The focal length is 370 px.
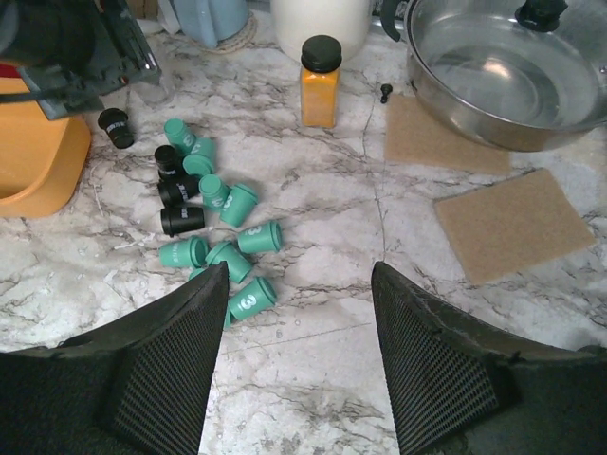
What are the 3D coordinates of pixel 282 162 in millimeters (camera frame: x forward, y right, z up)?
(458, -29, 82)

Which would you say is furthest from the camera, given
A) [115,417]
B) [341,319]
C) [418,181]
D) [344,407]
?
[418,181]

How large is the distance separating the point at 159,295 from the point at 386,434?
26.7 centimetres

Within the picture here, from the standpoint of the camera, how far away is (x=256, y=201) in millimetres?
414

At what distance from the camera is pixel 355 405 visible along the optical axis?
0.355 meters

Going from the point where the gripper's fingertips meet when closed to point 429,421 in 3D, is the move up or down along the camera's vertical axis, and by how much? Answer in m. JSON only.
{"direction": "down", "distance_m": 0.025}

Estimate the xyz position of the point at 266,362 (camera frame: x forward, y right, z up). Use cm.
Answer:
(37.1, -3.9, -13.3)

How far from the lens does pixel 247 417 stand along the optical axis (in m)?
0.352

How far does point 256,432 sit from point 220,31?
49.3 centimetres

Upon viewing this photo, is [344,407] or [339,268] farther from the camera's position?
[339,268]

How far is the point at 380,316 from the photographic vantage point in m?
0.128

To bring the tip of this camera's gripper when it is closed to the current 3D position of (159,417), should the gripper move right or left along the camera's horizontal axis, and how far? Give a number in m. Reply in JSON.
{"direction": "left", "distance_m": 0.026}

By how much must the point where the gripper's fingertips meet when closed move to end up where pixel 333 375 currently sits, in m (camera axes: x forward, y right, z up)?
(0.216, 0.033, -0.126)

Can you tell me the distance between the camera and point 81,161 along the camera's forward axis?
1.427 feet

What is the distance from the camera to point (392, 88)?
485 mm

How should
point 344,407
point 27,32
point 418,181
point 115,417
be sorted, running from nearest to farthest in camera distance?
point 115,417 → point 27,32 → point 344,407 → point 418,181

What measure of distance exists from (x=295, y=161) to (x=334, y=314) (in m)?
0.190

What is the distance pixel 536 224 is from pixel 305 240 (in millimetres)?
257

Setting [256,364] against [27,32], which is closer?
[27,32]

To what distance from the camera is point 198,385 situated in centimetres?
10.8

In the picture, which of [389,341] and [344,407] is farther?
[344,407]

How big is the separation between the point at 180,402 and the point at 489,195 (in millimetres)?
420

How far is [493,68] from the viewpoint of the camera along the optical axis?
0.501m

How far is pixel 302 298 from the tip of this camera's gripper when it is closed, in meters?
0.252

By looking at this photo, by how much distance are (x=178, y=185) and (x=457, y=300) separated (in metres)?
0.328

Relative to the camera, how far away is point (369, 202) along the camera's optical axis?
435 millimetres

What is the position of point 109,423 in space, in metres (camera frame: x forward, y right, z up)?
(0.063, -0.034, -0.033)
